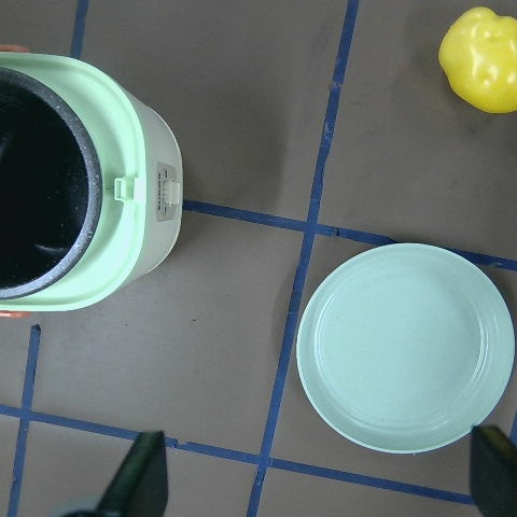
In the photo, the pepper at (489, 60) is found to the right of the gripper.
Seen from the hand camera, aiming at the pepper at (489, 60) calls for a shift up.
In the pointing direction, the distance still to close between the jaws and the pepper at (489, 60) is 0.27 m.
